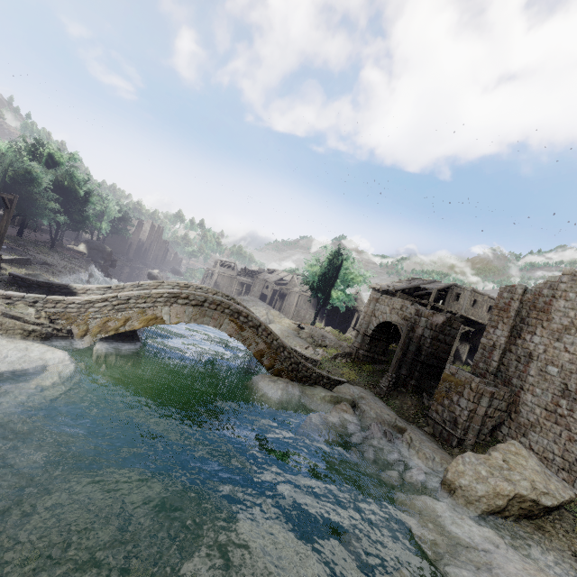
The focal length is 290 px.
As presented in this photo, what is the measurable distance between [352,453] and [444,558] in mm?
4973

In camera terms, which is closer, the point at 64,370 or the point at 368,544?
the point at 368,544

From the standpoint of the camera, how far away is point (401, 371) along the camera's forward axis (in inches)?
826

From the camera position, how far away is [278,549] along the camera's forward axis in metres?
7.86

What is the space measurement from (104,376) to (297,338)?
19772 millimetres

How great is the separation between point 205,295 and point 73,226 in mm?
42957

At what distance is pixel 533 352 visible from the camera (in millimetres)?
14945

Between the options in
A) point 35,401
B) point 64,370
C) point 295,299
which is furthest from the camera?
point 295,299

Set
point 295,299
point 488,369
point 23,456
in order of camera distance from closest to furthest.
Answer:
point 23,456, point 488,369, point 295,299

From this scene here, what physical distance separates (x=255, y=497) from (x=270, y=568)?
7.47 ft

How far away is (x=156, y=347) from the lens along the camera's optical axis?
65.7 ft

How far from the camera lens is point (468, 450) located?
14.2 metres

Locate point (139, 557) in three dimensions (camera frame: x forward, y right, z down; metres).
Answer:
(6.64, -3.44, 6.20)

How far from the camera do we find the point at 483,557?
27.3 ft

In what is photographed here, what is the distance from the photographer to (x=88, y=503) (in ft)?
24.7

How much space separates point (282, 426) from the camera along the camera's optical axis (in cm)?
1424

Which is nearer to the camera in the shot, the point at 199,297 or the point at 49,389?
the point at 49,389

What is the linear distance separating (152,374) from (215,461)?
7.11 m

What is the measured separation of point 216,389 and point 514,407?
1587 cm

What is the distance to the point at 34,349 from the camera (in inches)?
447

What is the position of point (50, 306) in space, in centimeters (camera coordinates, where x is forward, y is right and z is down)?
(1312, -1084, 80)

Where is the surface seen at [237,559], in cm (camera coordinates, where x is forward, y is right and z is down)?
(731, -129, 686)

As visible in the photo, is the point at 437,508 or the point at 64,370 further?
the point at 64,370
